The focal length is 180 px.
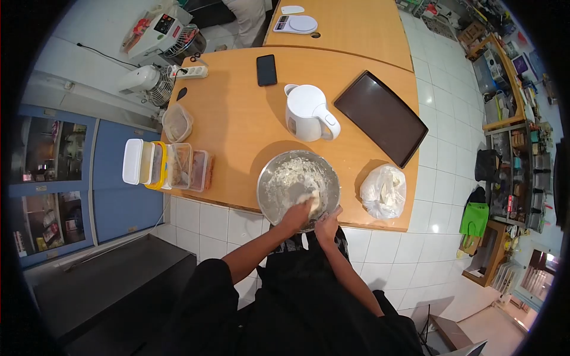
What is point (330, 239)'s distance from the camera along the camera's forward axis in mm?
503

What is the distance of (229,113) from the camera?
684 mm

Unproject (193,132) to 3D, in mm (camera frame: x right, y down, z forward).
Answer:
(-427, -234, 714)

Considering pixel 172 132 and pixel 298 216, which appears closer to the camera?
pixel 298 216

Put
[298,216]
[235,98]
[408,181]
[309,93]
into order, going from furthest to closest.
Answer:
[235,98]
[408,181]
[298,216]
[309,93]

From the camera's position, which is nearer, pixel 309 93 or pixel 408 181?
pixel 309 93

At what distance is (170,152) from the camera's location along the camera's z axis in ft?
1.952

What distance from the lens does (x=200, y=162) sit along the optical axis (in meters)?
0.630

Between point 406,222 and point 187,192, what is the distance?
95.2cm

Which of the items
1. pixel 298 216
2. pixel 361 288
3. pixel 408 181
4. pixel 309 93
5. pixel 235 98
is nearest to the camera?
pixel 361 288

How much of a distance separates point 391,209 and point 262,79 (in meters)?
0.712

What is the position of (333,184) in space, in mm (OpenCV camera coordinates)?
(150, -2, 594)

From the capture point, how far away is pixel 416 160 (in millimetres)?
601

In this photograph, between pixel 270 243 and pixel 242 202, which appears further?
pixel 242 202

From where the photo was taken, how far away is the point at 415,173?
1.993ft

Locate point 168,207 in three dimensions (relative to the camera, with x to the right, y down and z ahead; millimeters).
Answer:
(-1137, 215, 1451)

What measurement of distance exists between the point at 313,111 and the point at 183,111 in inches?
23.06

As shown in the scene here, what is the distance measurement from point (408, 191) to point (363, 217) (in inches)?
8.63

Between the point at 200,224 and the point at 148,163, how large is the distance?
3.730ft

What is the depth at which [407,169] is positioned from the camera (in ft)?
1.989

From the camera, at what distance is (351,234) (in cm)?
138.3

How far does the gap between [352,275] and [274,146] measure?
518mm

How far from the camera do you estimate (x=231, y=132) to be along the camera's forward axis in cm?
69.1
